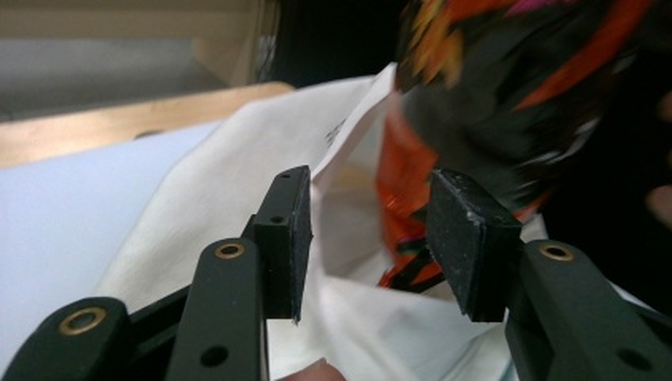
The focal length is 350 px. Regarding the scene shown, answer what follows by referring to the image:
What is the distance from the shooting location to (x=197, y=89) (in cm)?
185.5

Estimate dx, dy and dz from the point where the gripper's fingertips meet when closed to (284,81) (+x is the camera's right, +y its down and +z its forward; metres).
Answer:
(-0.235, -0.478, 1.393)

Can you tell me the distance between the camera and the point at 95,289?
0.701ft

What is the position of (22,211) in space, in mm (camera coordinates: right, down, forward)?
(-225, 15, 245)

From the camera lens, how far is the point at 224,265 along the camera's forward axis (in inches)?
2.68

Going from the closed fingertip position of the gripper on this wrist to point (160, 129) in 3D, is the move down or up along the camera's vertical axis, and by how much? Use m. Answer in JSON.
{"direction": "up", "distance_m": 0.072}

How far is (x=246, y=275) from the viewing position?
0.215 ft

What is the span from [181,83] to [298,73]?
0.773 m

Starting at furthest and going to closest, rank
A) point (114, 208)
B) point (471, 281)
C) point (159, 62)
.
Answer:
point (159, 62) → point (114, 208) → point (471, 281)

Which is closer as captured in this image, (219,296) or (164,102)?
(219,296)

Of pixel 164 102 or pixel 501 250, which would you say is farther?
pixel 164 102

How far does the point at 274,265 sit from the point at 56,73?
6.926ft

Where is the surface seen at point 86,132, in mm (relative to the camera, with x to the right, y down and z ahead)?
(-261, -61, 356)

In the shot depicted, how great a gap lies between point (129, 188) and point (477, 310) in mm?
294

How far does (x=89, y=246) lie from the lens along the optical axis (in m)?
0.239

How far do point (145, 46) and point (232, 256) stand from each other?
2.475m

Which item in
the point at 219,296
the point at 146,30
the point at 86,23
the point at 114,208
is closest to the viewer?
the point at 219,296

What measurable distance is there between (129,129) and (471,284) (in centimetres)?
40.6

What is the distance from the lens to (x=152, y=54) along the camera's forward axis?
2027mm

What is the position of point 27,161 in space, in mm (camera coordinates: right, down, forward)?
(-276, -26, 306)

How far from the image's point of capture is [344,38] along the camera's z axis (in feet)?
4.325

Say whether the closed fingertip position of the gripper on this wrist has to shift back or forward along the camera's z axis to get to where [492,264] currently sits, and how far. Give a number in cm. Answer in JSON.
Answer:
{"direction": "back", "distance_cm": 3.3}

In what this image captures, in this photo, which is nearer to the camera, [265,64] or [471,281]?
[471,281]

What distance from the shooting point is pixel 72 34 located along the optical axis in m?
1.190

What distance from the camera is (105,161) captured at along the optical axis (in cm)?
30.3

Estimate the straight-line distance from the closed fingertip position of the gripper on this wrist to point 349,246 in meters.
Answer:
0.176

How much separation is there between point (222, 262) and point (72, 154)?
1.026 feet
